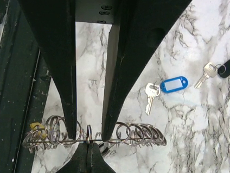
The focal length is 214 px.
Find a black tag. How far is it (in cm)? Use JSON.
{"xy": [222, 69], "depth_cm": 36.5}
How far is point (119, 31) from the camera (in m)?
0.093
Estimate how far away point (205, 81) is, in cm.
36.7
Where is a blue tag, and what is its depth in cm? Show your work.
Location: (165, 87)
Endpoints: (160, 88), (188, 81)
Apparent span = sqrt((188 - 160)^2 + (88 - 81)^2) = 29 px
Physical span: about 5.0 cm
Distance = focal length * physical span / apparent span = 214 * 5.0 / 29 = 36.9 cm
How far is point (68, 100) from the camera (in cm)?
11.7
